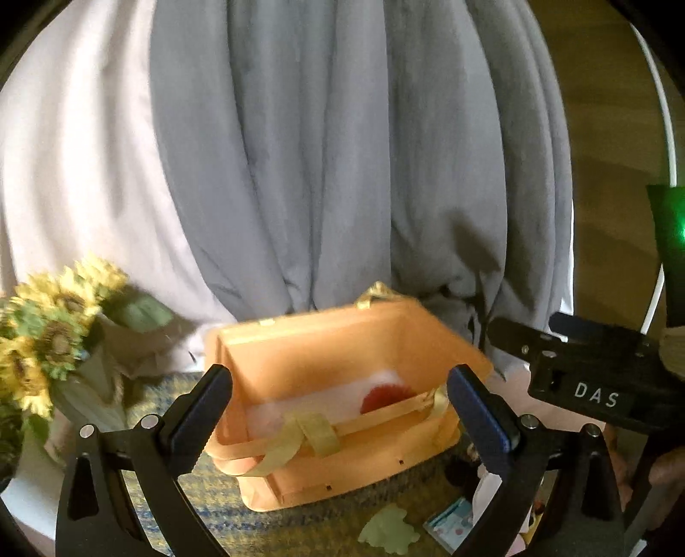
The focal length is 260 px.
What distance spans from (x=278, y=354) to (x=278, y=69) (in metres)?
0.381

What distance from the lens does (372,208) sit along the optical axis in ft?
1.164

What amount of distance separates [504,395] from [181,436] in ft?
1.604

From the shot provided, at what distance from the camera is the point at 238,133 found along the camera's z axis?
26.5 cm

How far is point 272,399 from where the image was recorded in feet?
1.200

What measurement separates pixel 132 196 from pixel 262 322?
285 millimetres

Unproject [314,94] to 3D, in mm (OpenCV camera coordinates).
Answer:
(-36, -281, 298)

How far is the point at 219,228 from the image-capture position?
0.324m

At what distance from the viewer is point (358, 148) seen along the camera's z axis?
0.305m

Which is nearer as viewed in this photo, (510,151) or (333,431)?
(333,431)

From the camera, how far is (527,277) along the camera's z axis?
352 millimetres

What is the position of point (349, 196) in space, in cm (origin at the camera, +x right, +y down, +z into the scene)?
(1.4, -12.8, 33.9)

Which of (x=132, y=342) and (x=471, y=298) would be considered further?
(x=471, y=298)

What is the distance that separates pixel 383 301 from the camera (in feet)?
1.262

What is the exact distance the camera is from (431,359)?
331mm

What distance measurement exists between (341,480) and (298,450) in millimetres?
131

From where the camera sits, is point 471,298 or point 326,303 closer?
point 326,303

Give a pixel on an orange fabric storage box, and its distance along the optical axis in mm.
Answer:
[342, 411], 357 mm
